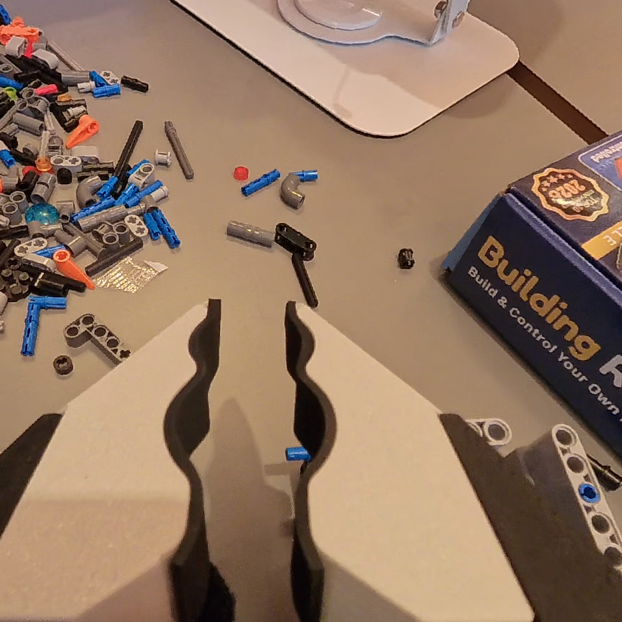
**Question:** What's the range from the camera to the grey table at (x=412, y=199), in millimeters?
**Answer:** approximately 318 mm

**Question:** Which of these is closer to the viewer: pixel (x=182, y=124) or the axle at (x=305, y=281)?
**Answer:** the axle at (x=305, y=281)

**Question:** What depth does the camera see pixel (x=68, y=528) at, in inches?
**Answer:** approximately 2.7 in

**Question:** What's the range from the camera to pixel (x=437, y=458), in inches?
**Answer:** approximately 3.4 in

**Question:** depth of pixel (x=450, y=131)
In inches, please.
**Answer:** approximately 14.2 in

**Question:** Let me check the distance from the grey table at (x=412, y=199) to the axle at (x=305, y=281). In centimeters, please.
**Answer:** approximately 9.1 cm

